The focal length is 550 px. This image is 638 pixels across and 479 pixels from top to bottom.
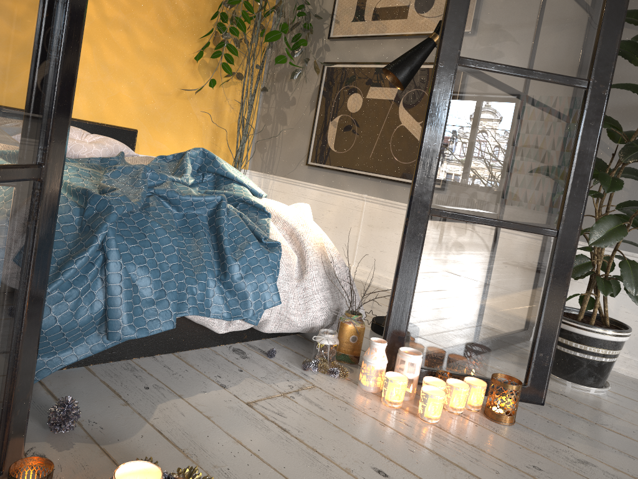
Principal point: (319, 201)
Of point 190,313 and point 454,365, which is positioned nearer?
point 190,313

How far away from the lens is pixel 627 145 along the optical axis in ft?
7.32

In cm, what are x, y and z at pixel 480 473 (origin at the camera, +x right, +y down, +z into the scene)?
(45, 75, 152)

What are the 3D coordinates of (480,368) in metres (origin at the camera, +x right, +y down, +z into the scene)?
(0.61, 0.63, 2.08)

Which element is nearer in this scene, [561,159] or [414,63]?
[561,159]

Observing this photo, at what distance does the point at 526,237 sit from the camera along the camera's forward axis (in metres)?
2.04

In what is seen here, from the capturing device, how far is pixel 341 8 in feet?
13.8

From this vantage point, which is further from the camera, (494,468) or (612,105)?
(612,105)

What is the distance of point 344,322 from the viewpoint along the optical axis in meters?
2.18

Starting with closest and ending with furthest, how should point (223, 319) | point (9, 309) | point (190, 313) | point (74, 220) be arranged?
1. point (9, 309)
2. point (74, 220)
3. point (190, 313)
4. point (223, 319)

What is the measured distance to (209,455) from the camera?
4.52 feet

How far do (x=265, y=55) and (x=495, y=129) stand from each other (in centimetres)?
252

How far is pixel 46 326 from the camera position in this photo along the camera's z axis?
1.50 m

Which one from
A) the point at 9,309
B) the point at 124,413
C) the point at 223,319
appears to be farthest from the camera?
the point at 223,319

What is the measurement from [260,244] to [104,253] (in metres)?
0.63

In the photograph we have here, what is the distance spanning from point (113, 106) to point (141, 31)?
58cm

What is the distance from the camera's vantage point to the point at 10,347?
1022mm

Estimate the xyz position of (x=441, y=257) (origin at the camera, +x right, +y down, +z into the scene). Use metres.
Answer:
(0.45, 0.21, 2.04)

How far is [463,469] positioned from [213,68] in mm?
3612

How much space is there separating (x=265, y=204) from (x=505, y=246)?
3.42ft

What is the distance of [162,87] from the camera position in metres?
4.12

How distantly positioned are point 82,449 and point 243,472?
38cm

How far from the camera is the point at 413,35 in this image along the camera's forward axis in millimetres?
3717
